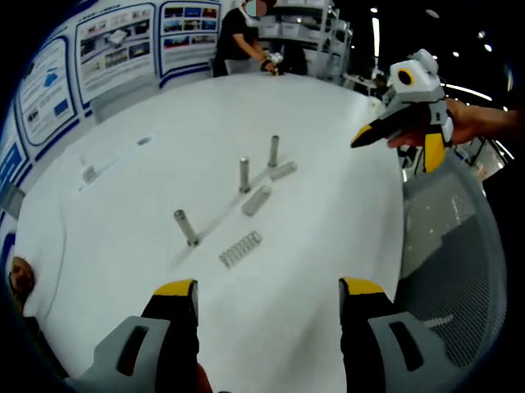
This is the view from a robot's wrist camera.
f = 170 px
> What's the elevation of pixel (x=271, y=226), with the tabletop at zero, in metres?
0.00
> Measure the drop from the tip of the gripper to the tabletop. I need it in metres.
0.06
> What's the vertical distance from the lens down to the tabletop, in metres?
0.19
